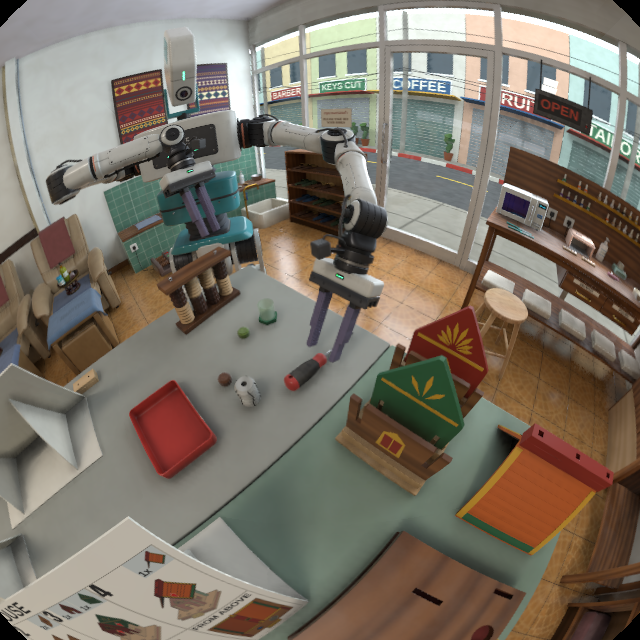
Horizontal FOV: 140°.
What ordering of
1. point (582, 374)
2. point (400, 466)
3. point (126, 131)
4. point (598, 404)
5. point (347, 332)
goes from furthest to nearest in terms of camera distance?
1. point (126, 131)
2. point (582, 374)
3. point (598, 404)
4. point (347, 332)
5. point (400, 466)

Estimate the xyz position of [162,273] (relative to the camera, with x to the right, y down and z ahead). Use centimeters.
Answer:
(-160.9, -47.5, 231.1)

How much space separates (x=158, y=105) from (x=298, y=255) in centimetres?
255.1

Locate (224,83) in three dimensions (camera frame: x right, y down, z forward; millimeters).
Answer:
(-1242, -3076, 2247)

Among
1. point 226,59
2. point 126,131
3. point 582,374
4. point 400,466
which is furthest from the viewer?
point 226,59

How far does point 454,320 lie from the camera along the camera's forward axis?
367 millimetres

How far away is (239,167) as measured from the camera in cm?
319.0

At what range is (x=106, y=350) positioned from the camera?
148.2 cm

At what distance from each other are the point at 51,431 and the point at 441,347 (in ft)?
2.626

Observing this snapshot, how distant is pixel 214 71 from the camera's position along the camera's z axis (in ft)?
6.702

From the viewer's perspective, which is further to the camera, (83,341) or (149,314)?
(149,314)

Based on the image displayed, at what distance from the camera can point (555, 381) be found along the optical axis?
1286 millimetres

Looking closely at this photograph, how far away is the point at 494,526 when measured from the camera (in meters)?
0.256

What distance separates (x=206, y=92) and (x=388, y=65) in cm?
221.9

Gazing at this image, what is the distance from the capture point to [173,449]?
38.8 cm

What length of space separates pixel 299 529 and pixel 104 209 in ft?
11.199

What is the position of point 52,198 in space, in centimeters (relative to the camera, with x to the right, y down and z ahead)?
(-61.5, -27.9, 32.4)

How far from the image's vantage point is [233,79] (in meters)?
2.304

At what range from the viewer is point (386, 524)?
11.96 inches

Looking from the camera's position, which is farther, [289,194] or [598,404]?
[289,194]

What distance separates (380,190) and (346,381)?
8.236 feet

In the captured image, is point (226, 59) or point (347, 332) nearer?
point (347, 332)

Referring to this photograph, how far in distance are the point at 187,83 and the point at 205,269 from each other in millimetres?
539
